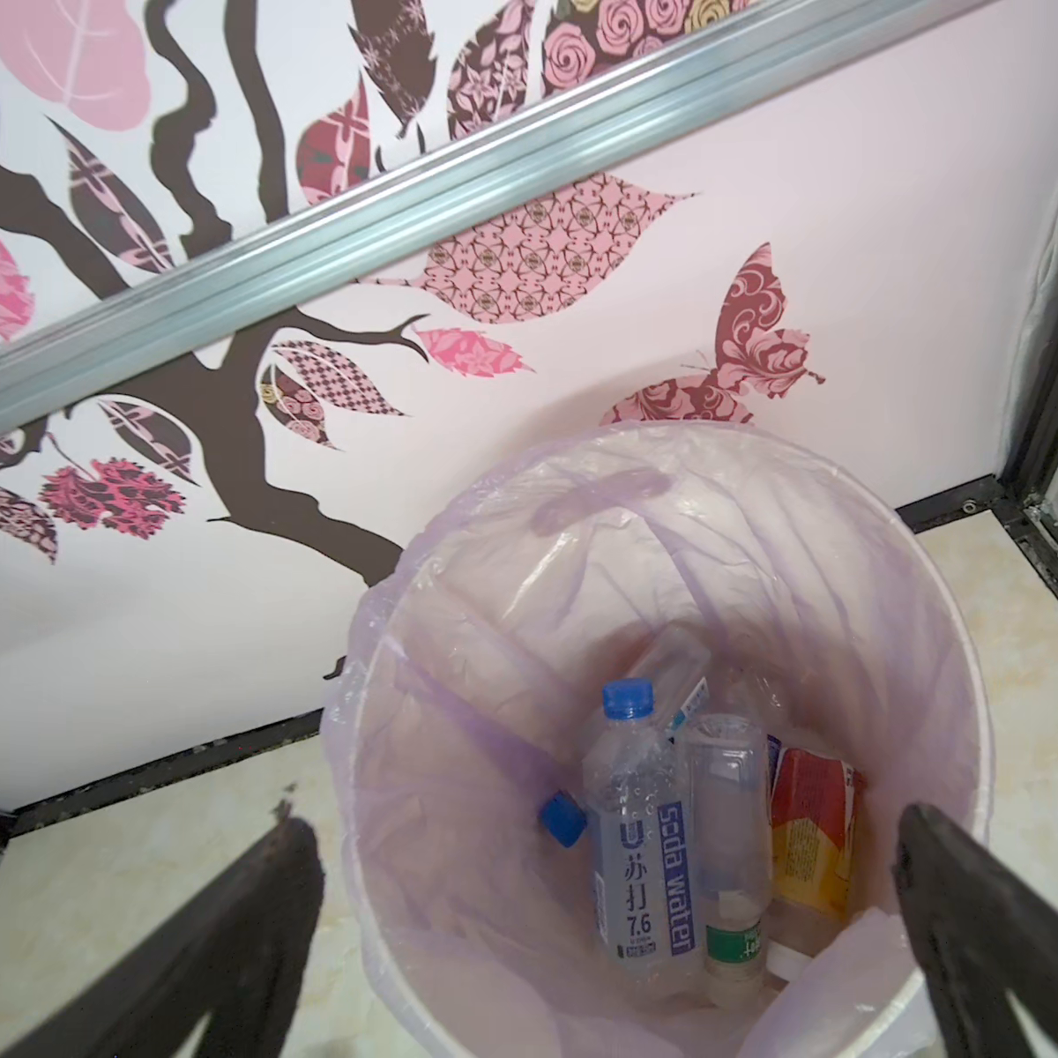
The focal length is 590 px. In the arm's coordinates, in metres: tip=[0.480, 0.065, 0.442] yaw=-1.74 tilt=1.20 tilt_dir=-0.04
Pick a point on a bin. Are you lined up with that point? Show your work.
Bin: at (966, 697)
Spot straight below the gripper: (786, 996)
Error right in the image ≈ 0.096 m
Error up in the image ≈ 0.064 m
Image right, in the arm's axes = (cos(yaw), sin(yaw)) = (cos(-1.74), sin(-1.74)) = (-0.168, -0.986)
Image up, in the arm's axes = (-sin(yaw), cos(yaw)) = (0.986, -0.168)
Move = error right * image right + error up * image up = 0.096 * (-0.168, -0.986) + 0.064 * (0.986, -0.168) = (0.047, -0.105) m
New position = tip + move = (0.480, 0.065) + (0.047, -0.105) = (0.527, -0.040) m
Length of the move = sqrt(0.047^2 + (-0.105)^2) = 0.115 m
Lined up (within 0.02 m)? 0.115 >= 0.02, so no
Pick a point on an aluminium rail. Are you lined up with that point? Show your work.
Aluminium rail: at (333, 239)
Spot straight below the gripper: (786, 996)
Error right in the image ≈ -0.143 m
Error up in the image ≈ 0.272 m
Image right, in the arm's axes = (cos(yaw), sin(yaw)) = (cos(-1.74), sin(-1.74)) = (-0.168, -0.986)
Image up, in the arm's axes = (-sin(yaw), cos(yaw)) = (0.986, -0.168)
Move = error right * image right + error up * image up = -0.143 * (-0.168, -0.986) + 0.272 * (0.986, -0.168) = (0.292, 0.095) m
New position = tip + move = (0.480, 0.065) + (0.292, 0.095) = (0.772, 0.160) m
Length of the move = sqrt(0.292^2 + 0.095^2) = 0.307 m
Lined up (within 0.02 m)? 0.307 >= 0.02, so no
